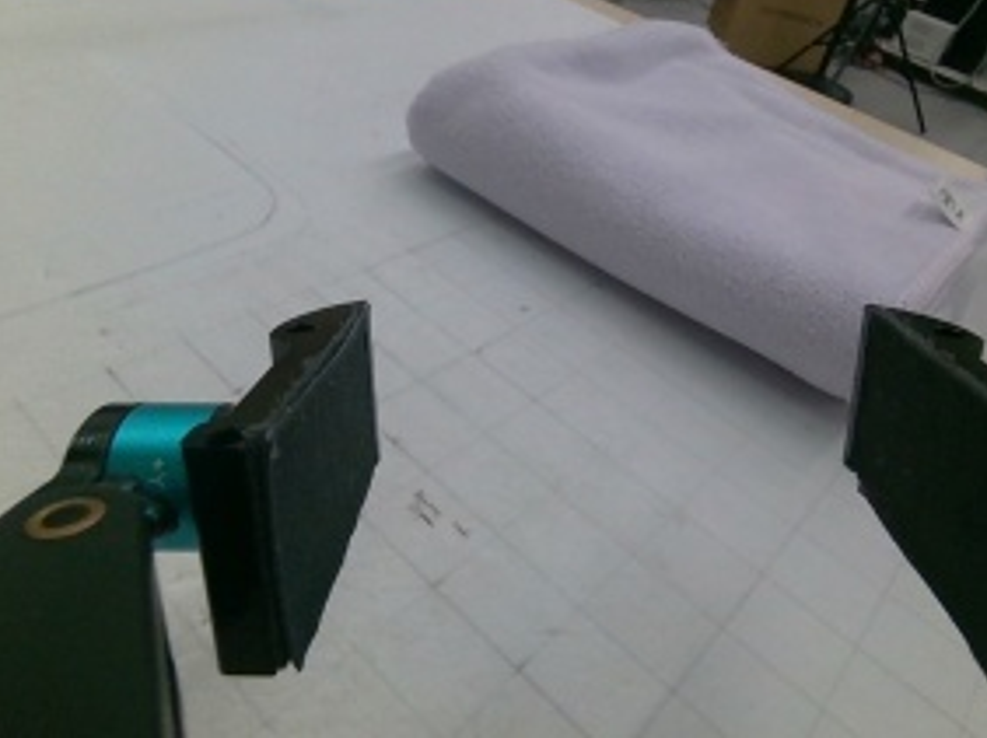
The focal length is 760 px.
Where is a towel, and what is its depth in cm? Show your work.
Position in the image: (617, 134)
Endpoints: (476, 58), (943, 305)
Size in the image = sqrt((943 - 476)^2 + (305 - 58)^2) = 528 px
Real size: about 17.3 cm
Depth = focal length * real size / size in the image = 760 * 17.3 / 528 = 24.9 cm
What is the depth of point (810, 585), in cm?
17.3
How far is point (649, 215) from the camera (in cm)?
23.2
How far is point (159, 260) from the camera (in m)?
0.217
